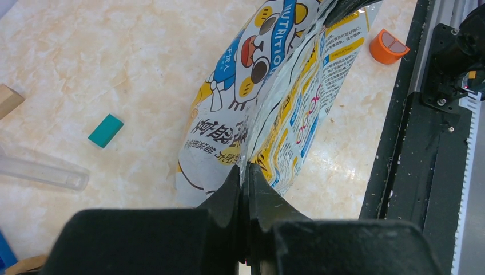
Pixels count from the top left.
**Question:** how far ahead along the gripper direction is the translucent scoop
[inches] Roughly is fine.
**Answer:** 5

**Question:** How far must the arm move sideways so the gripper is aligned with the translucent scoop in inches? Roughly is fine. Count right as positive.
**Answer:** -14

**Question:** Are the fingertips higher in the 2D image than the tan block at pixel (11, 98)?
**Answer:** no

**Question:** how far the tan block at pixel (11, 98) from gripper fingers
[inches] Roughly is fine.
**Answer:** 17

